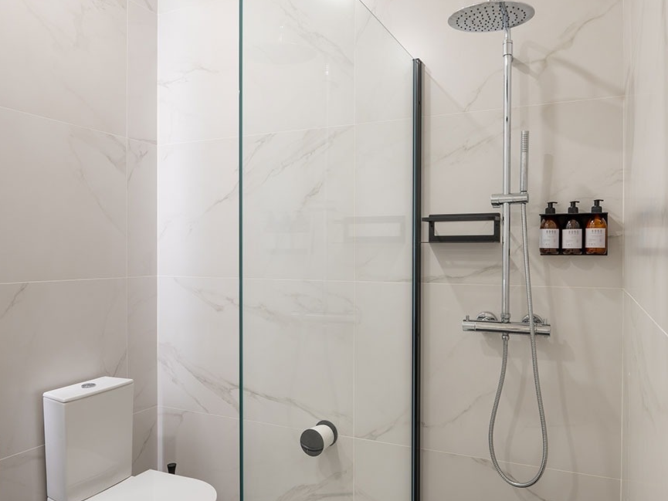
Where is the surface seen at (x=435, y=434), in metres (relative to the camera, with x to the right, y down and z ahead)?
(0.35, 0.63, 1.66)

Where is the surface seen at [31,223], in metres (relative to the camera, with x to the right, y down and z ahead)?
(-1.08, -0.10, 1.89)

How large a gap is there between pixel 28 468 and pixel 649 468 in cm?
202

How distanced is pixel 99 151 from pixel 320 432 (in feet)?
5.31

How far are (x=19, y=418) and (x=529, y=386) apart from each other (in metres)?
1.76

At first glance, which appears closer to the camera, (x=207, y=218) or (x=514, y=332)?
(x=514, y=332)

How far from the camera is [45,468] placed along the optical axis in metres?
1.92

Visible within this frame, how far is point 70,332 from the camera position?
6.59 feet

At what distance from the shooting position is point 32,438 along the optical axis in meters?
1.88

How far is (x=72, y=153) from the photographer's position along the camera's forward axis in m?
2.02

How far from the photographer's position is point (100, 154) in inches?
83.8

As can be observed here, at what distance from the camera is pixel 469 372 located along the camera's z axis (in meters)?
1.61

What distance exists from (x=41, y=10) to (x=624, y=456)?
7.80 feet

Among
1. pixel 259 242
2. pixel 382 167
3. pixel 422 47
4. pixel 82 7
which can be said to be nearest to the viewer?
pixel 259 242

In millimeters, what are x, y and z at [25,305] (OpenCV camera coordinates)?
(-1091, 197, 1863)

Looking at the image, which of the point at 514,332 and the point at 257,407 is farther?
the point at 514,332

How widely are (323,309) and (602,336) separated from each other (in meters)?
0.91

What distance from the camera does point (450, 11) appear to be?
1.65m

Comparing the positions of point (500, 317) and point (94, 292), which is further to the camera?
point (94, 292)

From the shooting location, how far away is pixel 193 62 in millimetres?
2292

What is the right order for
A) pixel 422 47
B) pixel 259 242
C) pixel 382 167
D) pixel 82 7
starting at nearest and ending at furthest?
pixel 259 242 → pixel 382 167 → pixel 422 47 → pixel 82 7

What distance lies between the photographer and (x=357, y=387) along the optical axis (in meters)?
1.24

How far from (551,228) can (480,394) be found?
0.59 meters
